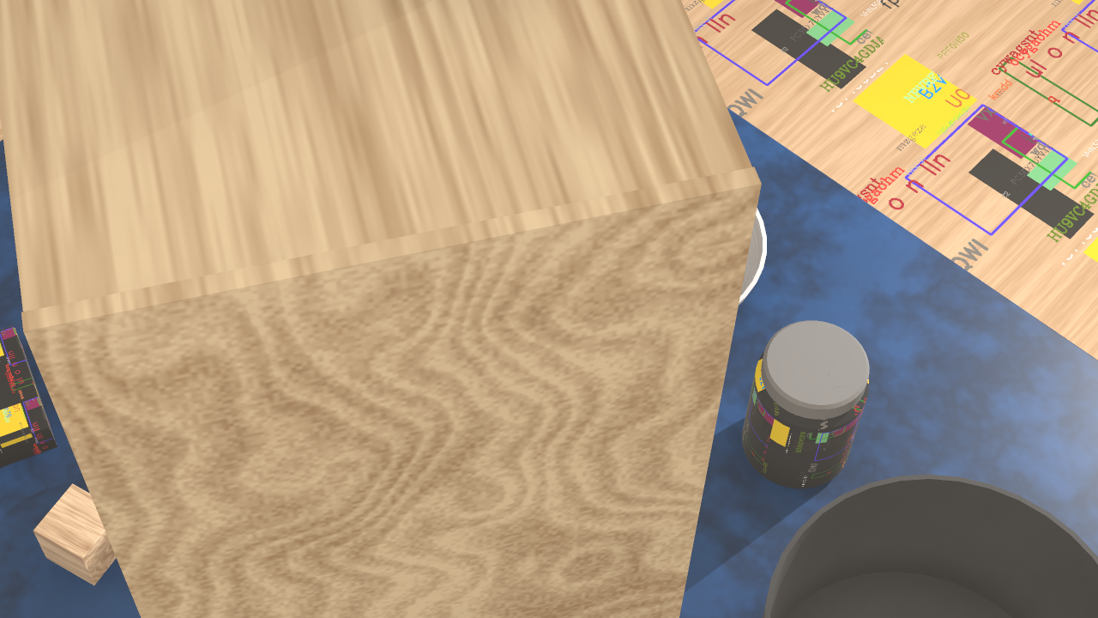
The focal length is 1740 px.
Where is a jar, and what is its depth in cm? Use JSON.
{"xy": [805, 404], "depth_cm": 102.5}
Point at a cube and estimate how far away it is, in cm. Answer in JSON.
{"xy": [75, 536], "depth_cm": 103.5}
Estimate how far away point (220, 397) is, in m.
0.596
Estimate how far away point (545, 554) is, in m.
0.760
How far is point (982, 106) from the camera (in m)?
2.247
